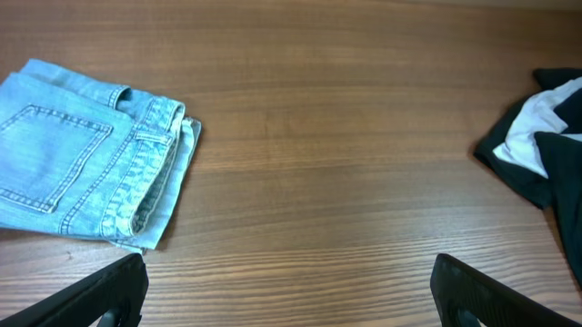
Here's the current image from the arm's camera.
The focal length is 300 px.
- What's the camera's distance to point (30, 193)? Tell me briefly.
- Roughly 13.3 inches from the viewpoint.
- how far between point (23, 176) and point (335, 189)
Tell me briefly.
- I'd say 15.6 inches.
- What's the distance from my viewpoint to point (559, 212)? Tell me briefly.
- I'd say 18.7 inches.
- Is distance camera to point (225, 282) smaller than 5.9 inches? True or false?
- false
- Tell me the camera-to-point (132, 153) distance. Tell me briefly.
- I'd estimate 14.9 inches.
